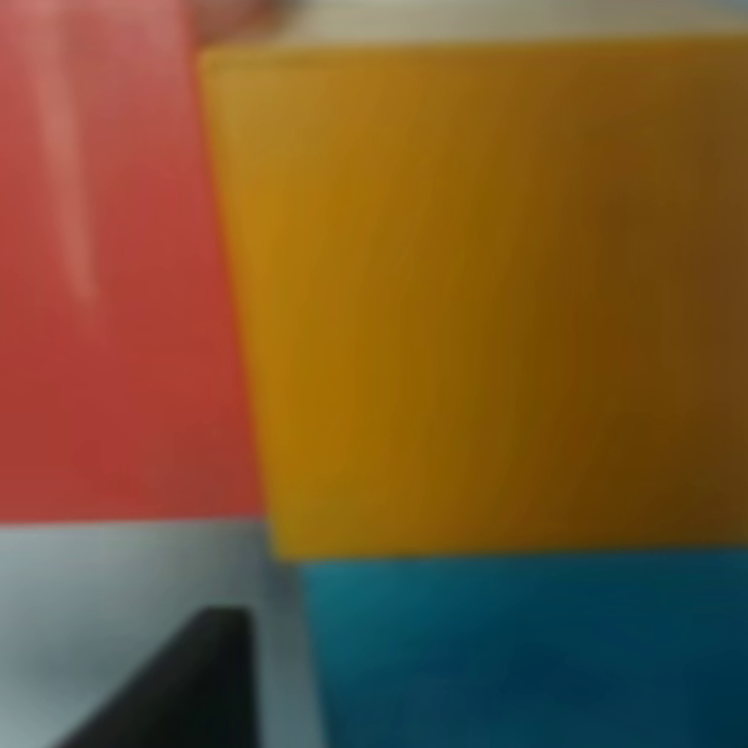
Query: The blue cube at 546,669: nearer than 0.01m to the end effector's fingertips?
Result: no
